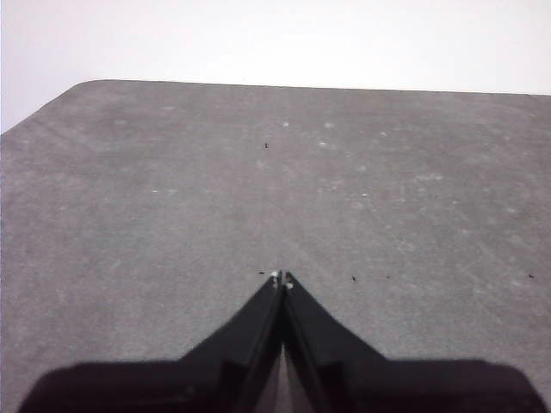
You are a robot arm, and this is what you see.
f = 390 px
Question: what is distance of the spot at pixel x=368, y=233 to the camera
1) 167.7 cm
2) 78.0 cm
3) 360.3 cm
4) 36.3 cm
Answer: 4

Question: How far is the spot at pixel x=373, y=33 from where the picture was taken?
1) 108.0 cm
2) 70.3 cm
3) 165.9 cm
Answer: 2

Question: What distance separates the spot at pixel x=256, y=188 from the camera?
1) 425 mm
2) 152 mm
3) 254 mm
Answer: 1

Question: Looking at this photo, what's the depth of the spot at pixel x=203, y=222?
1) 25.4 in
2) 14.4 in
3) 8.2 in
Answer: 2

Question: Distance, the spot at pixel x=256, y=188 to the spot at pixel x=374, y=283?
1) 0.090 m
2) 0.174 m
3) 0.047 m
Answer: 2

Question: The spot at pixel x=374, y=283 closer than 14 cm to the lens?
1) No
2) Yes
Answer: 1

